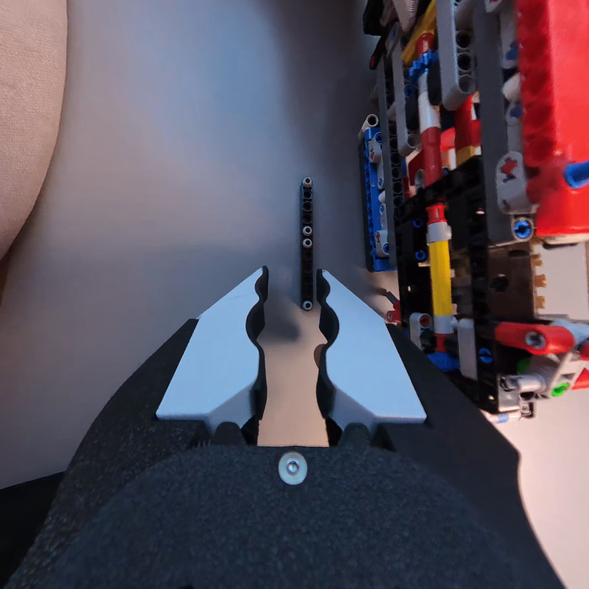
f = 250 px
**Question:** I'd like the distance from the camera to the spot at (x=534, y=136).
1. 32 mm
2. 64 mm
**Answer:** 2. 64 mm

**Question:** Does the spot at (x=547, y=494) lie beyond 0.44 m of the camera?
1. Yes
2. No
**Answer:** 2. No

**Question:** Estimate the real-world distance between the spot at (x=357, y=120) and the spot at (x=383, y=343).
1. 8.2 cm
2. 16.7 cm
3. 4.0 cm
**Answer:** 2. 16.7 cm

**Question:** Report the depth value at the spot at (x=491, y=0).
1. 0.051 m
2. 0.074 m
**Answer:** 2. 0.074 m

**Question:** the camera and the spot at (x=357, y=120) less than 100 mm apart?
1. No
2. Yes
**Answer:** 1. No

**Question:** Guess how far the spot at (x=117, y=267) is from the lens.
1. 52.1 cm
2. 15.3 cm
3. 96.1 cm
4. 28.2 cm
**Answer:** 2. 15.3 cm

